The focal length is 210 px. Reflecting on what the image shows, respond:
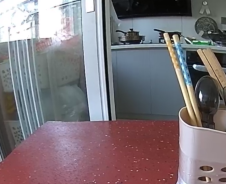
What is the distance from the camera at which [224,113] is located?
0.791 ft

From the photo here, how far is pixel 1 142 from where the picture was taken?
962mm

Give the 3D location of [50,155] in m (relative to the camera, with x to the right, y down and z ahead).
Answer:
(-0.143, 0.131, 0.439)

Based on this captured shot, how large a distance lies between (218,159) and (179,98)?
1837 mm

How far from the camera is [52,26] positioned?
67.6cm

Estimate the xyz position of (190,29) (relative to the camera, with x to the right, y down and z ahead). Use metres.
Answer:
(0.825, -0.754, 2.221)

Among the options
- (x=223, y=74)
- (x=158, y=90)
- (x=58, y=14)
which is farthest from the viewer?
(x=158, y=90)

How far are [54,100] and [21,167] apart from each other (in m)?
0.431

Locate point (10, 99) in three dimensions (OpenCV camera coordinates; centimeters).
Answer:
(-46.2, 0.4, 87.8)

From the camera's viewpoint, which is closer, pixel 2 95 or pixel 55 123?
pixel 55 123

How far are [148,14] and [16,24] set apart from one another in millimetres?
1871

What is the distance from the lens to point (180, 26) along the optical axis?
7.414 ft

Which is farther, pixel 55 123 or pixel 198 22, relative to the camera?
pixel 198 22

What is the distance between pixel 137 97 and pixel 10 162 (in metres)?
1.753

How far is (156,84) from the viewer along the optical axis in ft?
6.572

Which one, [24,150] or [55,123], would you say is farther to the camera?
[55,123]

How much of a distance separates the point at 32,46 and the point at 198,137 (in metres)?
0.703

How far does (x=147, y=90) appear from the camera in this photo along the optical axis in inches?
80.66

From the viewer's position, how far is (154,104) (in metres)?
2.060

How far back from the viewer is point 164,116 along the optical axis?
204.3 centimetres

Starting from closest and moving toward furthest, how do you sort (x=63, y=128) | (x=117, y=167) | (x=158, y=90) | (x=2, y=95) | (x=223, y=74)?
(x=223, y=74) < (x=117, y=167) < (x=63, y=128) < (x=2, y=95) < (x=158, y=90)

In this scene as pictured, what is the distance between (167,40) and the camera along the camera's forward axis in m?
0.312

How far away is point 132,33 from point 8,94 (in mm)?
1627
